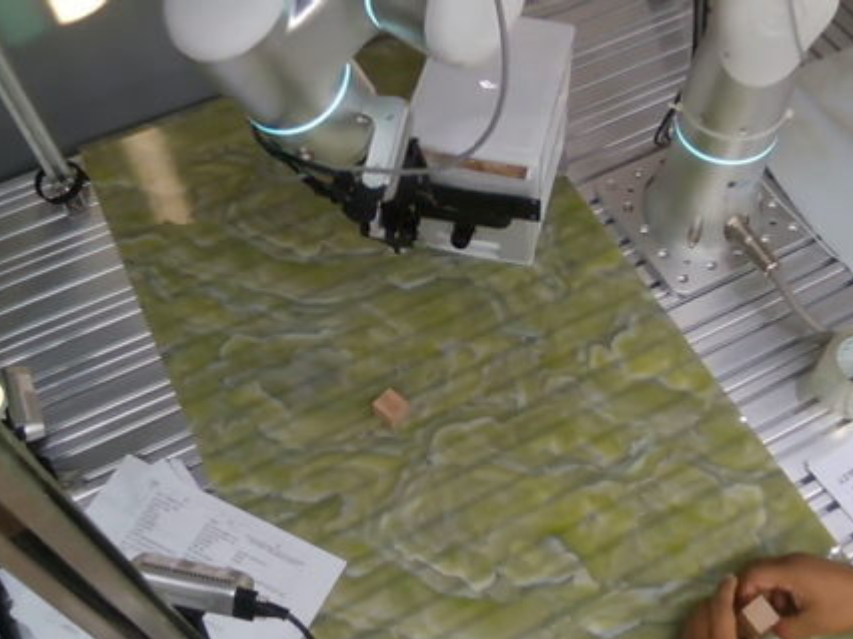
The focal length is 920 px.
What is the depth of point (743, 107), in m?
1.036
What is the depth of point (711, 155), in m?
1.111
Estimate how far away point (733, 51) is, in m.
0.970
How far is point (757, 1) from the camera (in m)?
0.909
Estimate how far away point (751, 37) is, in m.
0.947
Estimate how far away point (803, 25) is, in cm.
93.5
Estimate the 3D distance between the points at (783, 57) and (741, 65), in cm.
4.3
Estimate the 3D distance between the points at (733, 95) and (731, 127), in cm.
4.7
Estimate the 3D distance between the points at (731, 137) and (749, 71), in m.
0.099
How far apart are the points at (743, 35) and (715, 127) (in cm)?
14.1
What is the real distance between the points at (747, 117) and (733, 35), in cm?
12.2
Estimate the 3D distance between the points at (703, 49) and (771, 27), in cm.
10.2
